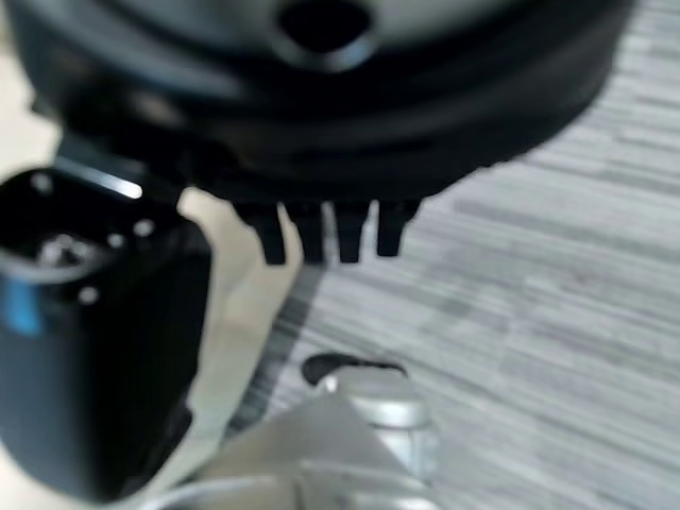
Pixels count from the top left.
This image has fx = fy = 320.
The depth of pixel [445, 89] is 4.7 centimeters.
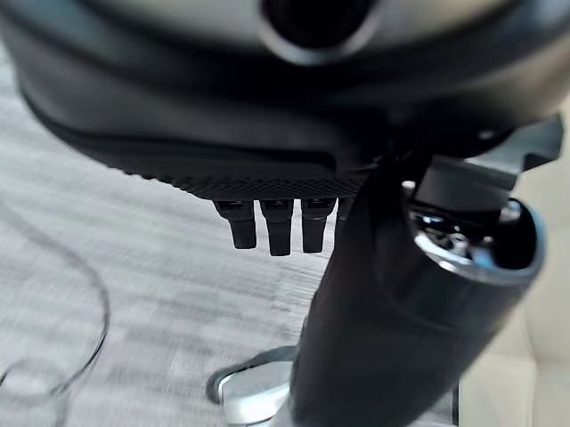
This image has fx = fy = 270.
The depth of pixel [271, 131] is 5.3 centimeters.
